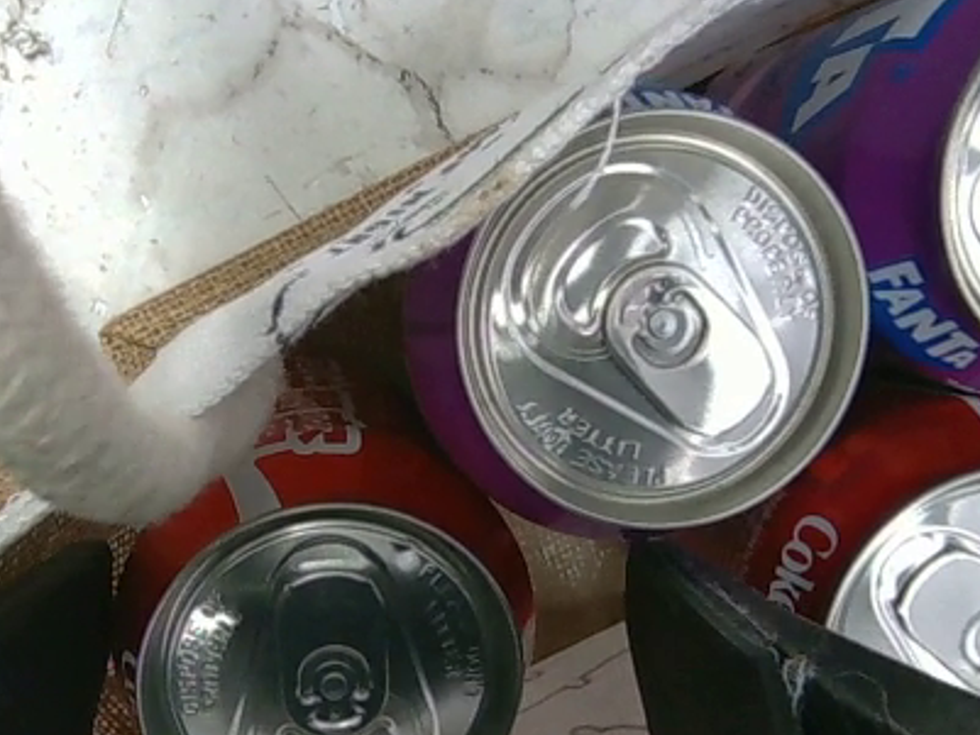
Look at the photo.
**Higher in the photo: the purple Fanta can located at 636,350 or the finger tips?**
The purple Fanta can located at 636,350

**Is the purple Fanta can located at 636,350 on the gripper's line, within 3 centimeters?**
No

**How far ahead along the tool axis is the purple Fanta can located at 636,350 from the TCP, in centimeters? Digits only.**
0.6

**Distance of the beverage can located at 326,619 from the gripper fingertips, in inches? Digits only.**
0.9

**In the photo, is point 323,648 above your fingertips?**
No

